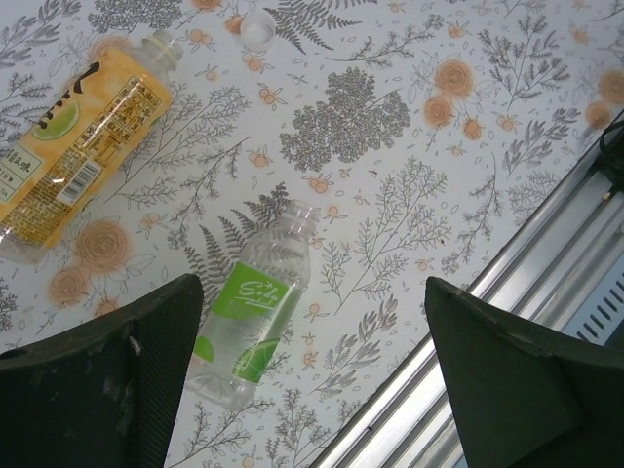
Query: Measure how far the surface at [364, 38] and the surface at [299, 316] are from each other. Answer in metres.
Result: ~0.276 meters
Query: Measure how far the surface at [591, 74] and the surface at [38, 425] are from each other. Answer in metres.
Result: ~0.523 meters
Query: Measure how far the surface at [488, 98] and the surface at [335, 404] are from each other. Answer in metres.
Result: ~0.329 meters
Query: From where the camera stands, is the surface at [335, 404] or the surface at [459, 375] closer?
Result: the surface at [459, 375]
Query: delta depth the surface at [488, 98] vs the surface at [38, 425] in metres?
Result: ~0.321 meters
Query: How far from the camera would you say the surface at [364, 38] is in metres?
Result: ~0.376 meters
